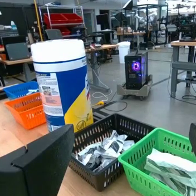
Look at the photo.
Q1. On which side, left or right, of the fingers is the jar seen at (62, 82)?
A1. Left.

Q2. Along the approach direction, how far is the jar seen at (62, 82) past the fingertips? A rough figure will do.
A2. 24 centimeters.

